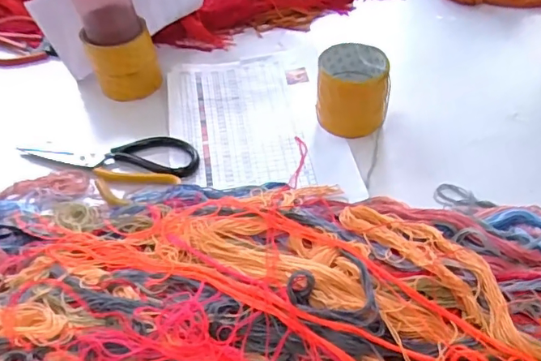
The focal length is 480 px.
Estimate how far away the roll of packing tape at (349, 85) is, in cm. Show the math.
Opposite edges: (353, 42), (353, 139)
Physical span ≈ 11.6 cm
Apparent span = 139 - 42 = 97 px
Distance = focal length · physical span / apparent span = 480 · 11.6 / 97 = 57.4 cm
